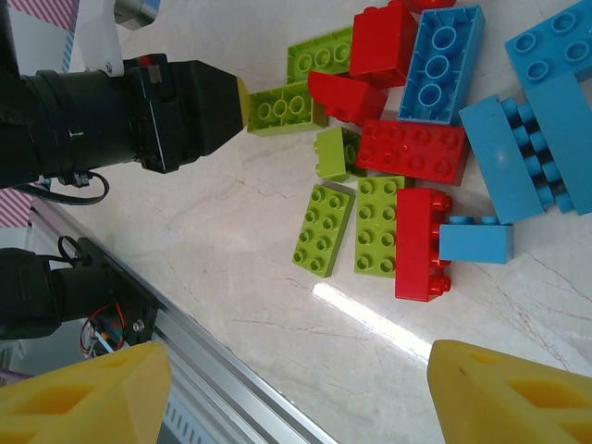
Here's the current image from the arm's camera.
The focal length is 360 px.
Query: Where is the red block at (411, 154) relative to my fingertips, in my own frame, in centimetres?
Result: 7 cm to the right, 1 cm up and 15 cm forward in the hand's frame.
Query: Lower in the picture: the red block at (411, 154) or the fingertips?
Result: The fingertips are lower in the picture.
